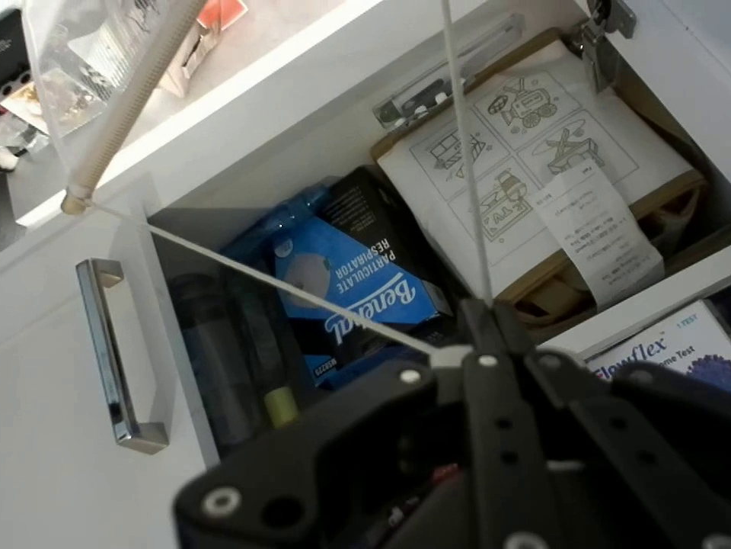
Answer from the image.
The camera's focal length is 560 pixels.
### Find the cupboard and give the pixel.
(272, 107)

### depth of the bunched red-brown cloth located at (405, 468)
not visible

### Compute the depth of the point at (718, 295) in camera coordinates.
around 0.382 meters

### Can you tell how far the blue respirator box is from the camera?
around 0.499 meters

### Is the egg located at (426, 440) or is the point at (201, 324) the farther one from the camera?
no egg in this image

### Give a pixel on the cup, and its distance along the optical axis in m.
not in frame

### Please report the distance between the lens and the paper bag located at (522, 136).
around 0.452 meters

